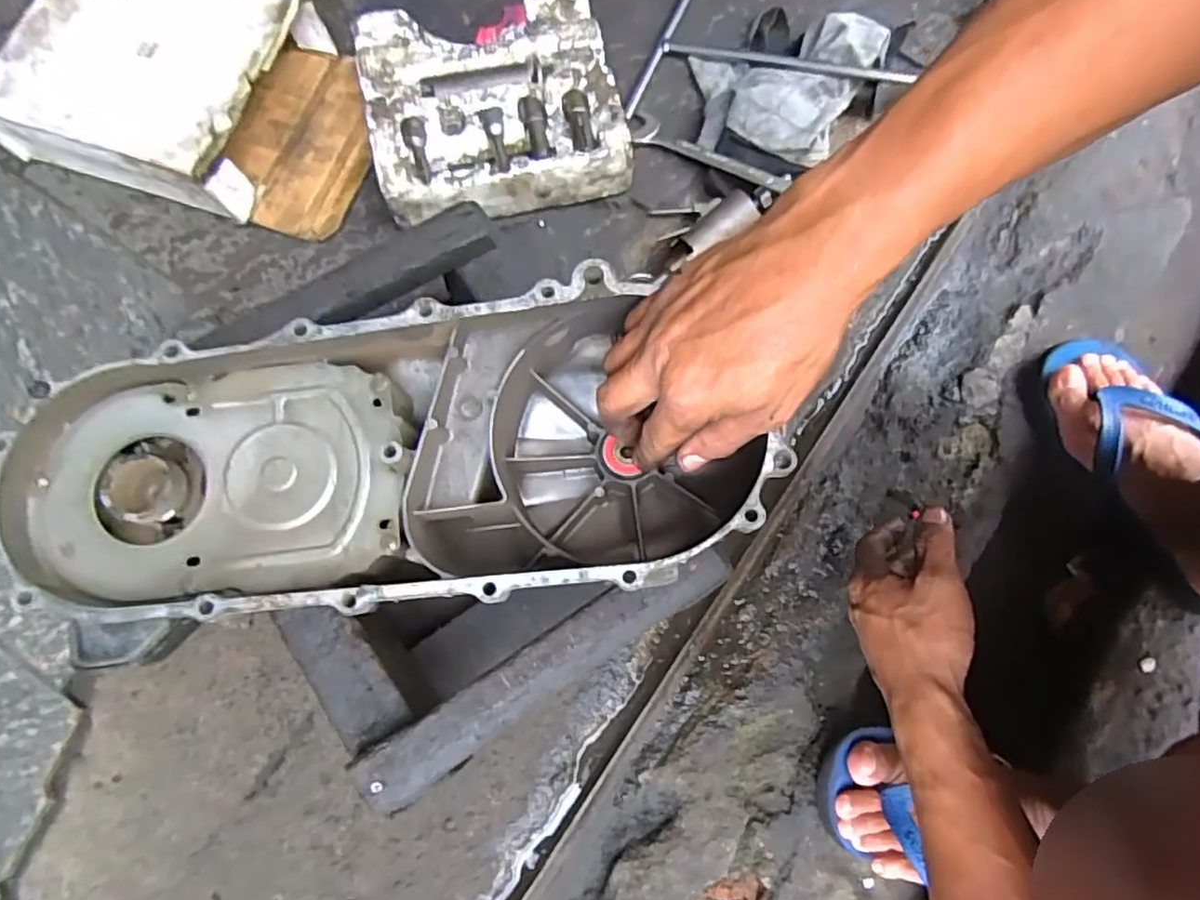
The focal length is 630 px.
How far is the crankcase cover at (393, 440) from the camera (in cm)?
35.2
